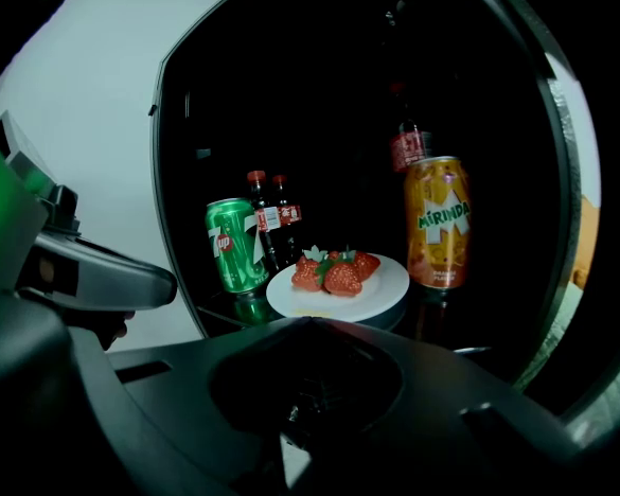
What depth would a depth sensor at the camera report for the spot at pixel (246, 205)? Answer in metres. No need to be exact. Estimated at 0.18 m.
camera to the spot at pixel (350, 297) longer than camera to the spot at pixel (313, 293)? No
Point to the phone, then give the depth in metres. I don't see any phone in this image.
